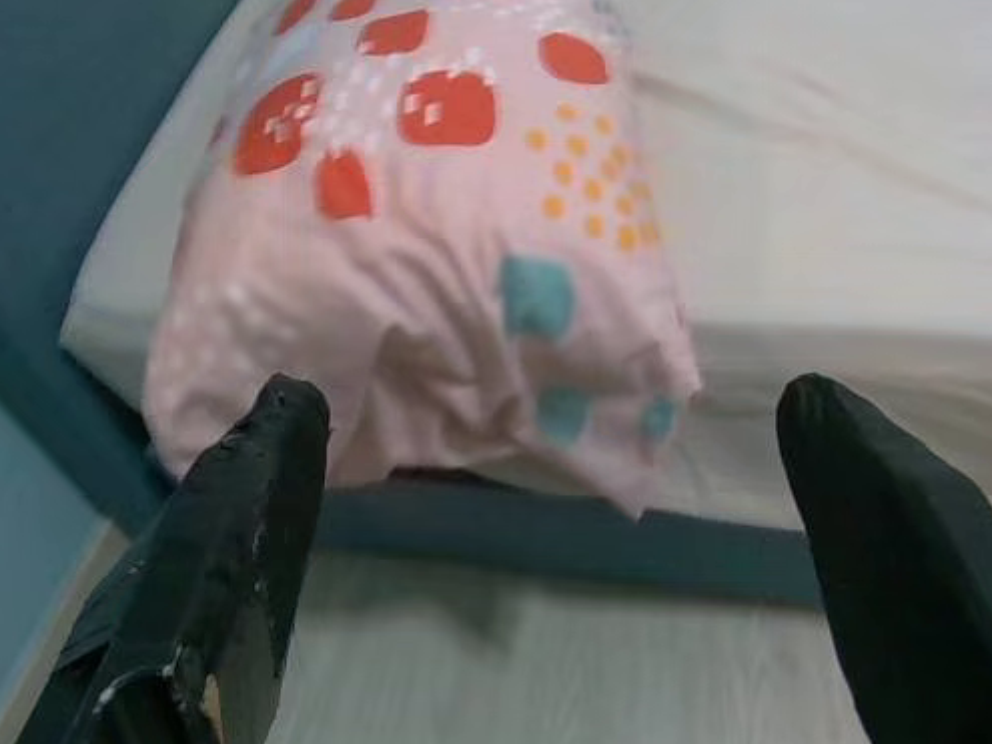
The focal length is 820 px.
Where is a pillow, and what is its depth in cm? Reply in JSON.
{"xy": [423, 235], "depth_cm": 47.5}
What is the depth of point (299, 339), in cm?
49.4
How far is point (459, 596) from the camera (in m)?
0.903
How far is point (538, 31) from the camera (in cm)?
56.3
